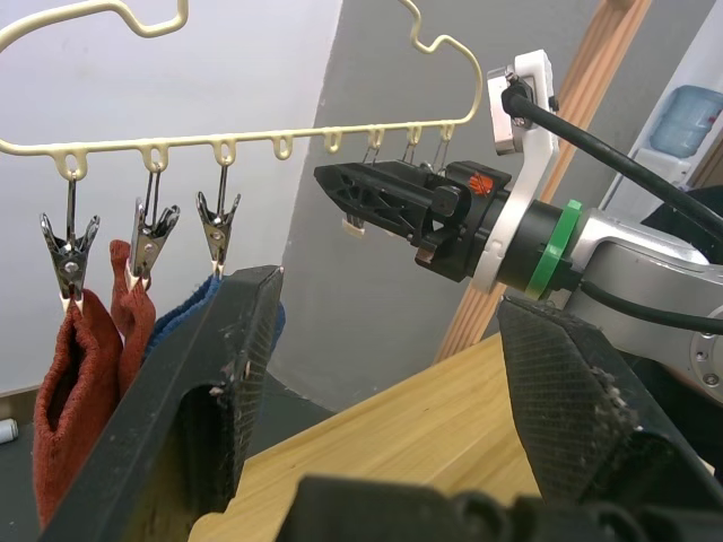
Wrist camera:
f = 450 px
**Question:** Which is the closer of the two, point x=609, y=388 or point x=524, y=243?
**Answer:** point x=609, y=388

**Question:** Need depth of point x=409, y=223 from the camera. A rough figure will do. Write numbers in words.
**Answer:** twenty-two centimetres

**Question:** Give me the depth of point x=359, y=171. A rough figure will do. Write numbers in words.
**Answer:** twenty-three centimetres

**Question:** Say whether point x=536, y=151 is located less than 40 centimetres from the camera that shot this.
**Answer:** yep

**Question:** How much farther away does point x=380, y=200 sit than point x=632, y=482? A rough figure will do. Write numbers in words.
**Answer:** sixteen centimetres

**Question:** From point x=409, y=223, how far is point x=536, y=151? A rough figure will do. Write numbers in words.
**Answer:** seven centimetres

**Question:** Please estimate how far point x=524, y=243 lies from point x=609, y=388. A rough figure will do. Write numbers in words.
**Answer:** fifteen centimetres

